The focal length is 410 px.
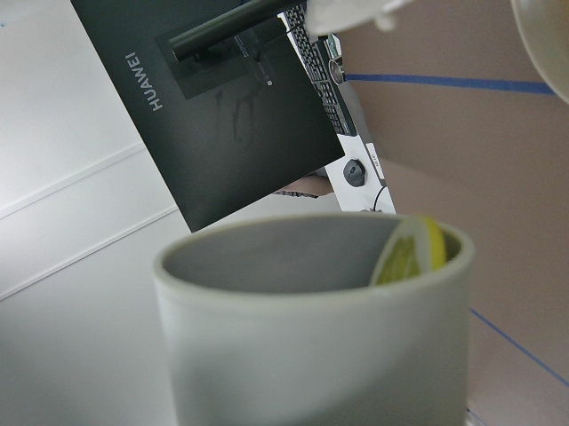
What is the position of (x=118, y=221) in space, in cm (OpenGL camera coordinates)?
(-100.8, -5.9, -248.3)

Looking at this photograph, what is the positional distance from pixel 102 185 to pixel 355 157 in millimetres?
1787

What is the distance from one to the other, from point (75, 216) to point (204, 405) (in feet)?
8.54

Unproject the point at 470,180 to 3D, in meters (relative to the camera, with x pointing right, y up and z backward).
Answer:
(0.224, 0.038, -0.497)

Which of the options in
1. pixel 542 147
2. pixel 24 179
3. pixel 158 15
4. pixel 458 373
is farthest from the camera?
pixel 24 179

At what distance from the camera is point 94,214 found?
243.1cm

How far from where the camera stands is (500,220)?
48.2 centimetres

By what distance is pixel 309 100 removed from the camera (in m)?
0.75

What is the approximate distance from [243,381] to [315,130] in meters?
0.69

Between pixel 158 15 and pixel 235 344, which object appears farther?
pixel 158 15

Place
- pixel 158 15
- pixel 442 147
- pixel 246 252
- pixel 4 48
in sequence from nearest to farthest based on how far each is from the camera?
pixel 246 252 < pixel 442 147 < pixel 158 15 < pixel 4 48

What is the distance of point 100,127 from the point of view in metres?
2.31

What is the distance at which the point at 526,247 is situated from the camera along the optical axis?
46.1cm

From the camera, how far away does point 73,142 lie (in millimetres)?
2293

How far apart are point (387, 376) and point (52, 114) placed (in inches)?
100.74

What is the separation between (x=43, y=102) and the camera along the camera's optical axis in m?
2.20

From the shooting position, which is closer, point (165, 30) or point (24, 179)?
point (165, 30)

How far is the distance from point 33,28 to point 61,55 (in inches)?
6.80

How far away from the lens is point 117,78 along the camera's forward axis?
2.287 ft

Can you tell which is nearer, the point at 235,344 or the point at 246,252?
the point at 235,344

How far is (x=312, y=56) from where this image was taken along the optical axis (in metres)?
0.99

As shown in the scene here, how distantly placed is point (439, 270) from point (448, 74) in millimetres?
389

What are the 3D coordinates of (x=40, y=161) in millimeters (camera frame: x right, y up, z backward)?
(-1357, 281, -2271)
